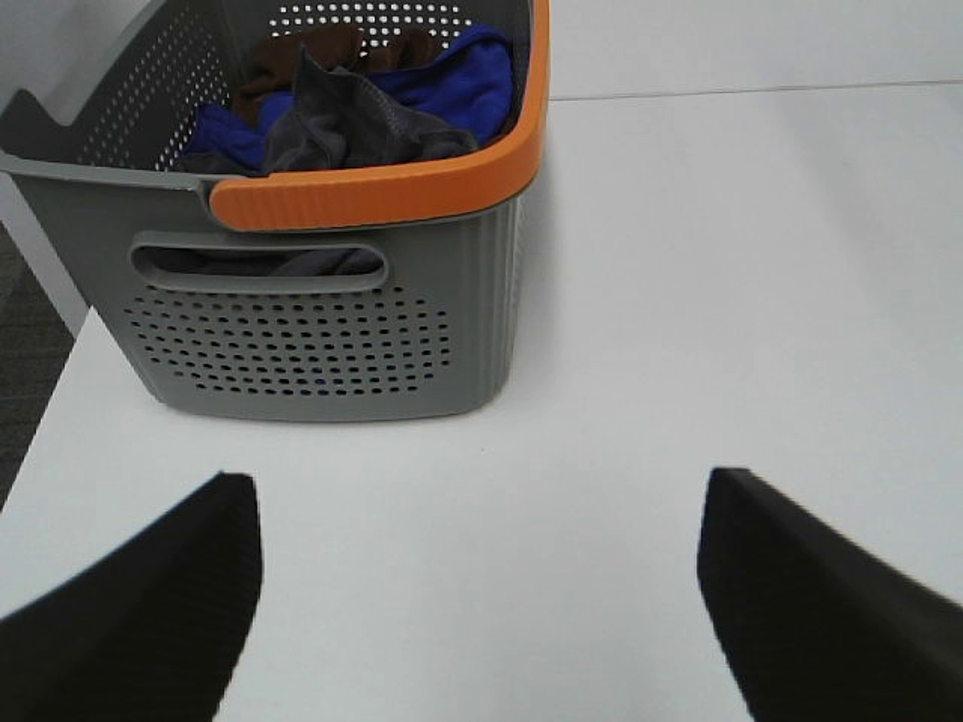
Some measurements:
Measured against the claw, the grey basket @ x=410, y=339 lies left.
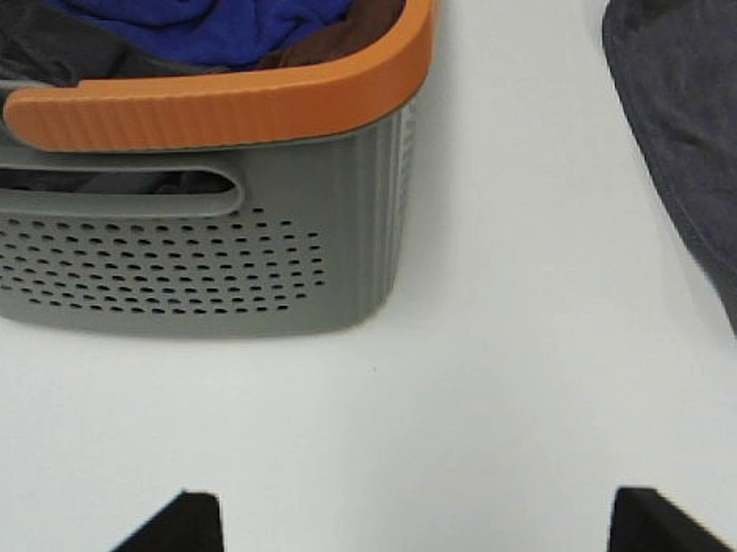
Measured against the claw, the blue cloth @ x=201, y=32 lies left.
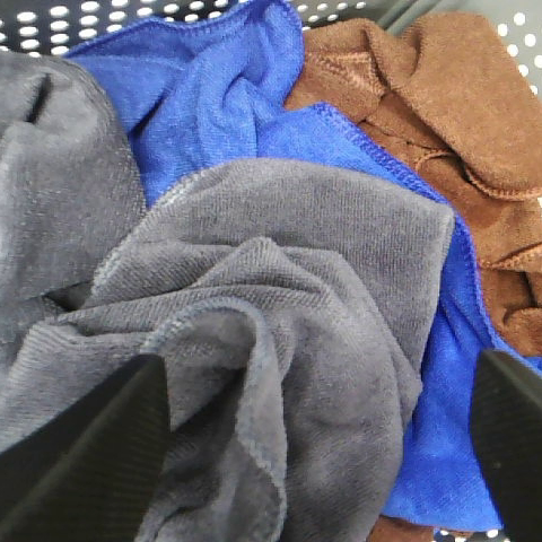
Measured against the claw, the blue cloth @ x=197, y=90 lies left.
